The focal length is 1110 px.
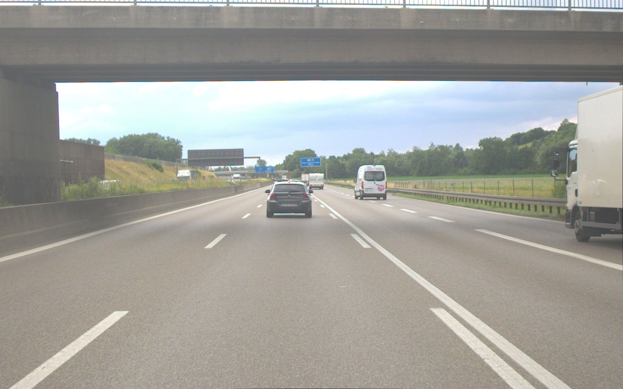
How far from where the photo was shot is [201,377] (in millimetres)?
8407

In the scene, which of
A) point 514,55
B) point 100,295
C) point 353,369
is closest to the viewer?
point 353,369

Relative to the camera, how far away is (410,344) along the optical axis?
1015cm

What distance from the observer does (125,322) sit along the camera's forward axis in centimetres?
1169

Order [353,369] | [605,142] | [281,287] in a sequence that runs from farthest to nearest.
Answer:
[605,142]
[281,287]
[353,369]

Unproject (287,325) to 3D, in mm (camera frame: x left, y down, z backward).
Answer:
(227, 1373, -11371)

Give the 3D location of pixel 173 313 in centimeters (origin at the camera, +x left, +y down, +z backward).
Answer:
(153, 138, -1257)

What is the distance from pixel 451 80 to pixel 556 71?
391 cm

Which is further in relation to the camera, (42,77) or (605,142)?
(42,77)

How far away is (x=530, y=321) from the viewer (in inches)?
462

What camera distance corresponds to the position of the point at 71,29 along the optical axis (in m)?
29.6

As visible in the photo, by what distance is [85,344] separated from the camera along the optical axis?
10066 millimetres

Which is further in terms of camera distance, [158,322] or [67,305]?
[67,305]

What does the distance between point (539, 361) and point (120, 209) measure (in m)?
30.1

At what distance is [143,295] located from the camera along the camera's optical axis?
14.4 metres

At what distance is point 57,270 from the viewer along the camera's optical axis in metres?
18.7

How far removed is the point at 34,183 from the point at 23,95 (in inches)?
106

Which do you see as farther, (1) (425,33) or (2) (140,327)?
(1) (425,33)

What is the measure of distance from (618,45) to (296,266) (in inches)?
714

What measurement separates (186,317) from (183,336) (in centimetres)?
155

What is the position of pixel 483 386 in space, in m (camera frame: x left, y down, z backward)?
(-1.24, 1.39, -7.93)

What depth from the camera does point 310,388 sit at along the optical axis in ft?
26.2

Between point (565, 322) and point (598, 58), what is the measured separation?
76.1 ft
